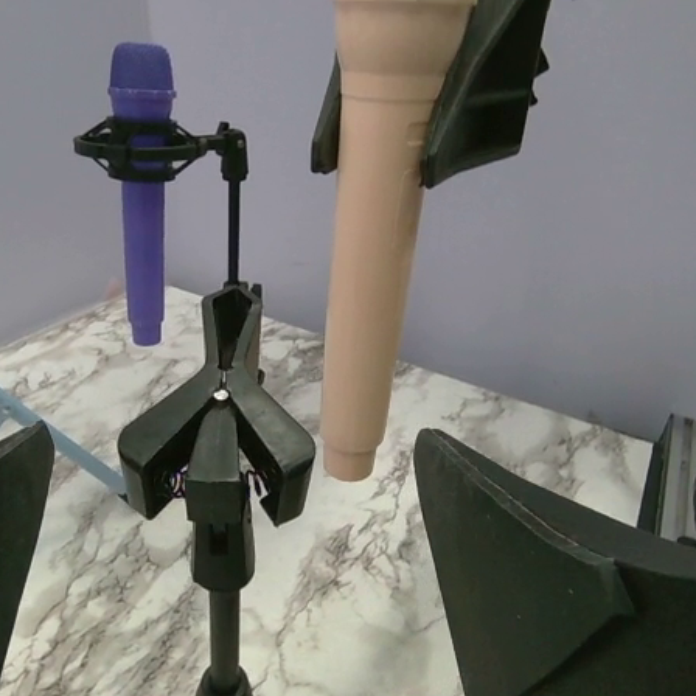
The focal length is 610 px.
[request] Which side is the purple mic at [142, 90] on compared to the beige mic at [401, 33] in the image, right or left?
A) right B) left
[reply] B
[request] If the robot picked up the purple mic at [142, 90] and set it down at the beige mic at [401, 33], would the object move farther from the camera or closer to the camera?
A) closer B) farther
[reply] A
